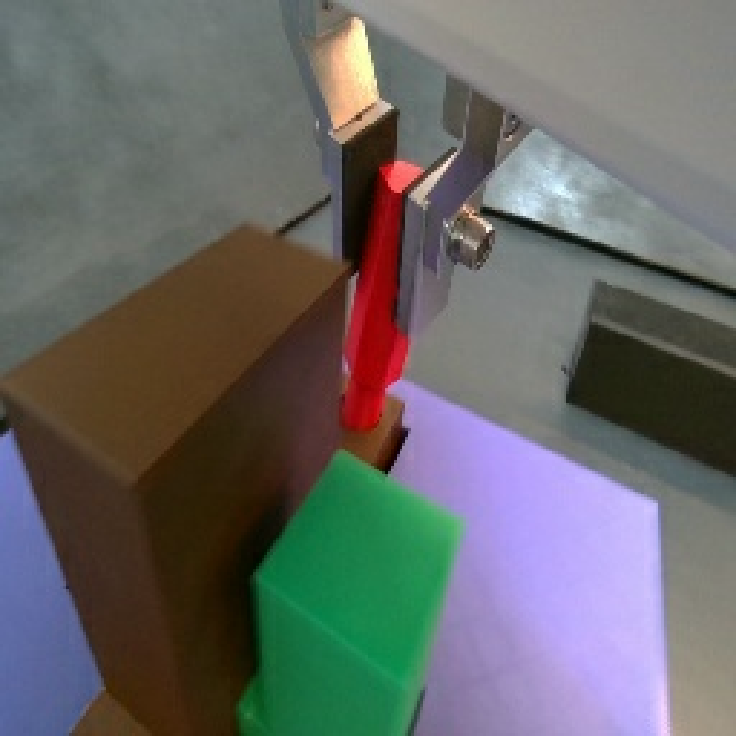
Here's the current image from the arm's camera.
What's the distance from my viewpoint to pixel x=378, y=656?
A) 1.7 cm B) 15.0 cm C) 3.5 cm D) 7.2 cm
D
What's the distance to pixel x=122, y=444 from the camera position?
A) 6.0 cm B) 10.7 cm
A
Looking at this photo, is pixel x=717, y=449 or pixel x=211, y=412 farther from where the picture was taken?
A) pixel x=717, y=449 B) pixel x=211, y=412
A
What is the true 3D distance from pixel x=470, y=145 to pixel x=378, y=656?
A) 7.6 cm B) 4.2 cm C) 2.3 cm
A
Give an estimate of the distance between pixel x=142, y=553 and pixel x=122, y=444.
1.2 cm.
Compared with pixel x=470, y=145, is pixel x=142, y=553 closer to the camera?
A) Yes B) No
A
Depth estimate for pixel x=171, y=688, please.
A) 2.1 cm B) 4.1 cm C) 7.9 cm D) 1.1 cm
C
